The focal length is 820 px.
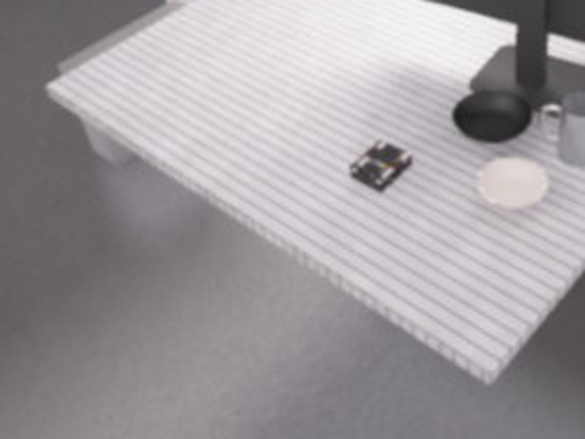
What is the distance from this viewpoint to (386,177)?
1373 mm

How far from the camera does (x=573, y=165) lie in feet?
4.41

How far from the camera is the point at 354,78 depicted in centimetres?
161.8

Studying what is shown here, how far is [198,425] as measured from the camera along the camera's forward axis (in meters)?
2.06

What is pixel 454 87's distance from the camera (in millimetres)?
1549

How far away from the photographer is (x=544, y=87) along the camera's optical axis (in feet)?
4.89

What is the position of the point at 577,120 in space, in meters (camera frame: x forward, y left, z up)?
(1.273, -0.463, 0.160)

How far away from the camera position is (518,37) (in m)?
1.44

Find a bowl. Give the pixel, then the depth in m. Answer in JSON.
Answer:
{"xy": [512, 183], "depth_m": 1.342}

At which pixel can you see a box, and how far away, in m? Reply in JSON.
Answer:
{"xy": [380, 165], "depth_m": 1.391}

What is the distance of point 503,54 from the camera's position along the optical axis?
158.1cm
